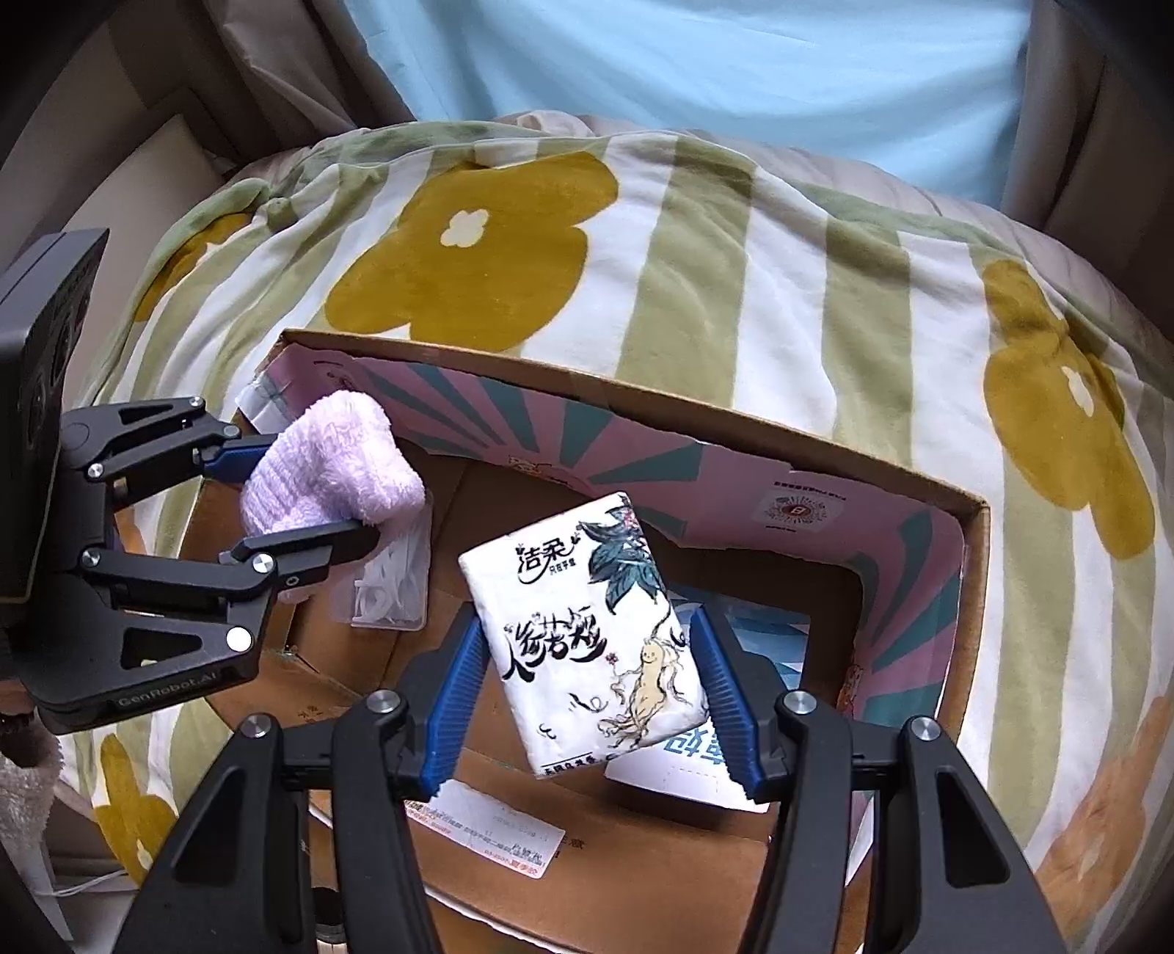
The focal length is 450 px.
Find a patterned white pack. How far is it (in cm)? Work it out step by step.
Position in the image: (588, 643)
Edge pixels: (497, 667), (670, 606)
Size in the image = sqrt((670 - 497)^2 + (667 - 606)^2) = 183 px
Real size: about 4.0 cm
Distance from the camera = focal length * real size / size in the image = 450 * 4.0 / 183 = 9.8 cm
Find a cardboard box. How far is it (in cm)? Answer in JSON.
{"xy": [650, 872], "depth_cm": 12.0}
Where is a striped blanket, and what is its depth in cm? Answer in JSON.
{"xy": [654, 260], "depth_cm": 28.2}
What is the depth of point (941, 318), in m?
0.243
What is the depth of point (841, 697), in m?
0.165
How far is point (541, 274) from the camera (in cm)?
29.2
